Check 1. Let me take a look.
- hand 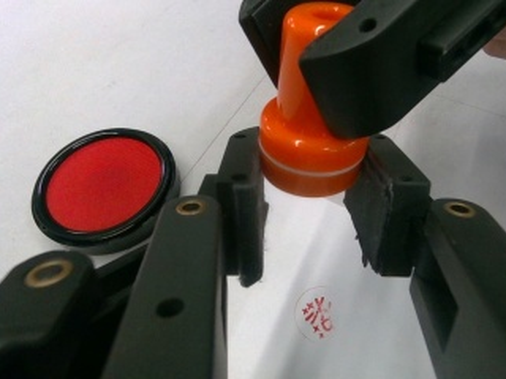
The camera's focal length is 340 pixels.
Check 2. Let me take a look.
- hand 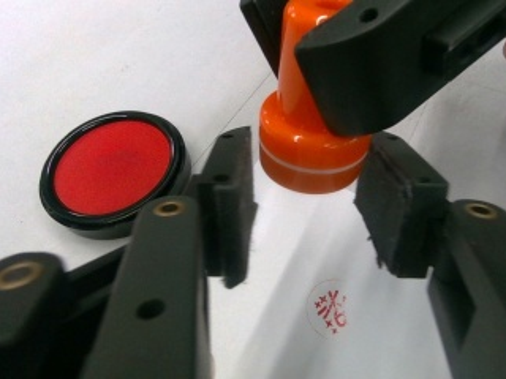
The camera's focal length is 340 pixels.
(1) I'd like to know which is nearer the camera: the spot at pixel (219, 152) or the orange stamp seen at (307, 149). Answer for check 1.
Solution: The orange stamp seen at (307, 149) sits closer.
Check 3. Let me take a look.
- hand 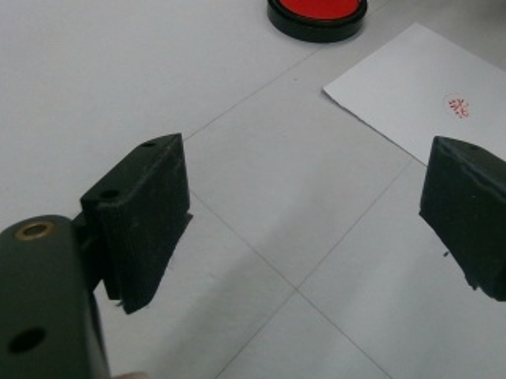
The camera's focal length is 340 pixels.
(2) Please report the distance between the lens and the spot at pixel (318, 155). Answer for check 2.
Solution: About 3.0 inches from the camera.
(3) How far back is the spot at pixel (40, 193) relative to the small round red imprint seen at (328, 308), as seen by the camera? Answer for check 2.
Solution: Just about 1.2 inches.
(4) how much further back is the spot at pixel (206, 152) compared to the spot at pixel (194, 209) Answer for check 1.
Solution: 4.5 inches farther.
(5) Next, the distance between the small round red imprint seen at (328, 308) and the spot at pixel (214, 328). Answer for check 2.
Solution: Best guess: 1.8 inches.
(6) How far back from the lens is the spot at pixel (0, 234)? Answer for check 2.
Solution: Maybe 6.7 inches.
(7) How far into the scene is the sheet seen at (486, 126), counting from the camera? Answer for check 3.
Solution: The sheet seen at (486, 126) sits about 7.3 inches away.
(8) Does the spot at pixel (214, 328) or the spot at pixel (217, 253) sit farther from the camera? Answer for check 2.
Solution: The more distant is the spot at pixel (214, 328).
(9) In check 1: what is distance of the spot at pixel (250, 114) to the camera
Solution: I'd say 8.3 inches.
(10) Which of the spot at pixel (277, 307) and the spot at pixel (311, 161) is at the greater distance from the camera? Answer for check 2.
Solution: That's the spot at pixel (277, 307).
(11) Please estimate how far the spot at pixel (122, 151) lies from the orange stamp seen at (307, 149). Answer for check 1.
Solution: I get 5.0 inches.
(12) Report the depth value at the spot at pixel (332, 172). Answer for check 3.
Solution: Looks like 6.7 inches.
